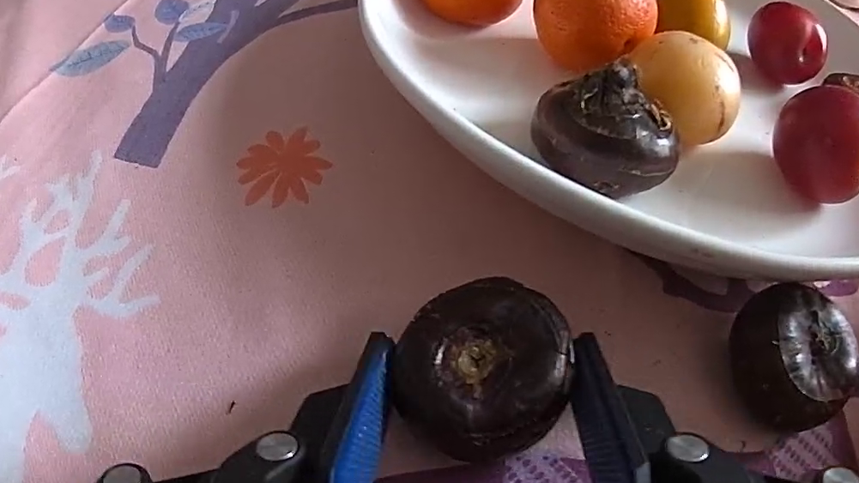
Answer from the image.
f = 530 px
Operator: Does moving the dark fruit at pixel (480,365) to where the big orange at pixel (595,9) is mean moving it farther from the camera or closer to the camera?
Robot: farther
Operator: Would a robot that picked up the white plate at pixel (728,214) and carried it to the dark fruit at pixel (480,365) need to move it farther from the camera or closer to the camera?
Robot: closer
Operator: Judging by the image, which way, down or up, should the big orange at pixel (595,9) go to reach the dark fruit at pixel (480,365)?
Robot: down
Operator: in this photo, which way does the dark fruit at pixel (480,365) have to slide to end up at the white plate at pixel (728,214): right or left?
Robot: right
